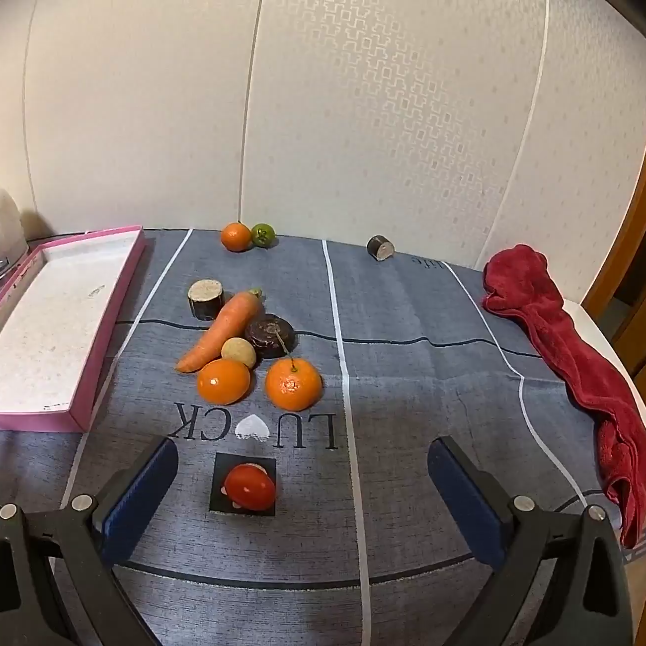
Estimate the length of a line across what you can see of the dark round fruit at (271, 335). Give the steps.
Real size ≈ 3.7 cm
Endpoints: (255, 348), (289, 323)
Size in the image = √((289 − 255)² + (348 − 323)²) = 42 px
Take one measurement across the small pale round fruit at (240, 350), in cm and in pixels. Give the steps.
Real size ≈ 2.8 cm
Endpoints: (223, 344), (256, 357)
Size in the image = √((256 − 223)² + (357 − 344)²) = 35 px
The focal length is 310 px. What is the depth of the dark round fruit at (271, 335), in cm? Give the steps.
Depth = focal length × real size ÷ size in the image = 310 × 3.7 ÷ 42 = 27.3 cm
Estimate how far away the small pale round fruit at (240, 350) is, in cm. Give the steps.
Depth = focal length × real size ÷ size in the image = 310 × 2.8 ÷ 35 = 24.8 cm
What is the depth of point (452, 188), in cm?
36.0
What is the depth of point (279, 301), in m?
0.314
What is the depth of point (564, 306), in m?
0.399
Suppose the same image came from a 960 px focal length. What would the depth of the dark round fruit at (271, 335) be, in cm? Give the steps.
Depth = focal length × real size ÷ size in the image = 960 × 3.7 ÷ 42 = 84.6 cm
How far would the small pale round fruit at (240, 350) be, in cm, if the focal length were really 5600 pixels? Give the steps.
Depth = focal length × real size ÷ size in the image = 5600 × 2.8 ÷ 35 = 448.0 cm
